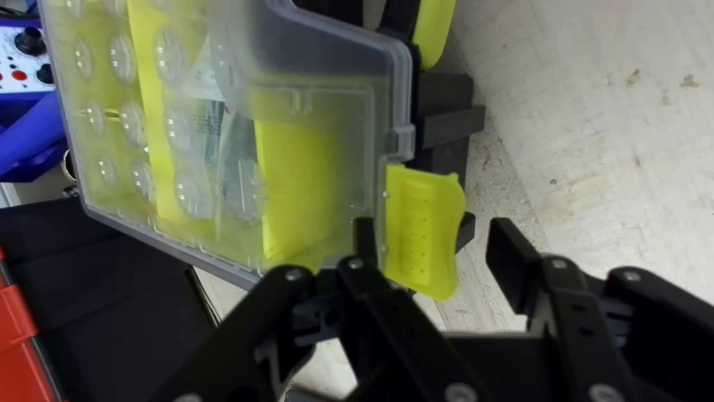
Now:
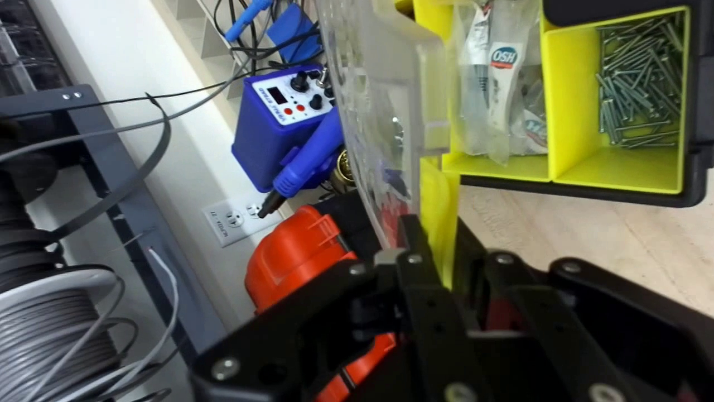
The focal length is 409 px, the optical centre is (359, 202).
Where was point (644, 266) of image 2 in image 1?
hidden
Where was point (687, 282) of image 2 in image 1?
hidden
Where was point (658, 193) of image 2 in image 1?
hidden
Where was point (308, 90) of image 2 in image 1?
[43, 55]
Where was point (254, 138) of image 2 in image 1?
out of view
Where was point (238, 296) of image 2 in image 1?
out of view
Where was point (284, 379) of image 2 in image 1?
on the gripper
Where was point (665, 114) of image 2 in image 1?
hidden
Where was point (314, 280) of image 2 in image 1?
on the gripper
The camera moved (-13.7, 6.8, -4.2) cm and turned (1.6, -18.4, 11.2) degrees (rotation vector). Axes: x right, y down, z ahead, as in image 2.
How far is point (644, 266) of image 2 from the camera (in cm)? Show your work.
Same point in image 1: hidden, so can't triangulate
Depth ~ 38.7 cm
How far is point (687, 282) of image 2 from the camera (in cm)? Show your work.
Same point in image 1: hidden, so can't triangulate
Depth ~ 36.3 cm
